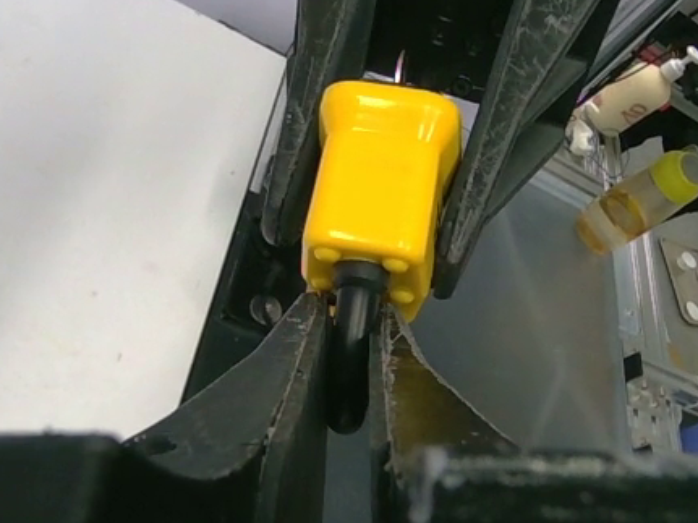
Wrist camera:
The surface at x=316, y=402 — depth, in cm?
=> Around 10.5cm.
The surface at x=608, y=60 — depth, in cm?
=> Around 74.7cm.
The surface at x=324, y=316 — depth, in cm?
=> Around 12.9cm.
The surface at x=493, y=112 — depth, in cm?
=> Around 14.3cm.
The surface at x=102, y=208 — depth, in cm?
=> Around 61.8cm.
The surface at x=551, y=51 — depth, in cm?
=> Around 14.2cm.
